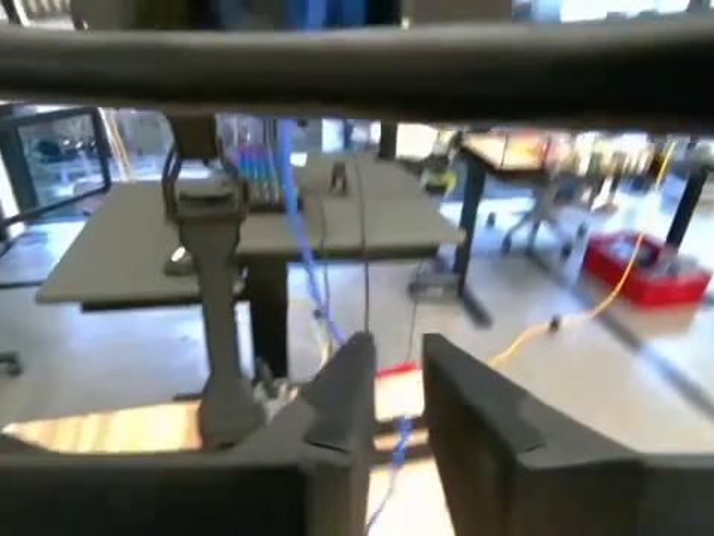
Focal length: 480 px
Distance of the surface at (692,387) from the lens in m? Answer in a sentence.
That's 2.04 metres.
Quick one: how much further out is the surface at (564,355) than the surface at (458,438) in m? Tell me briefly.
Just about 2.12 metres.
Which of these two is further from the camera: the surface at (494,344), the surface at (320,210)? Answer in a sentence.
The surface at (494,344) is further.
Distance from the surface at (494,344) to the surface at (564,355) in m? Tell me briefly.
0.31 metres
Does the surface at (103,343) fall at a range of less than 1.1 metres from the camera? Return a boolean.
False
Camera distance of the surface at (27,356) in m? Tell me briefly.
Estimated at 1.98 metres.
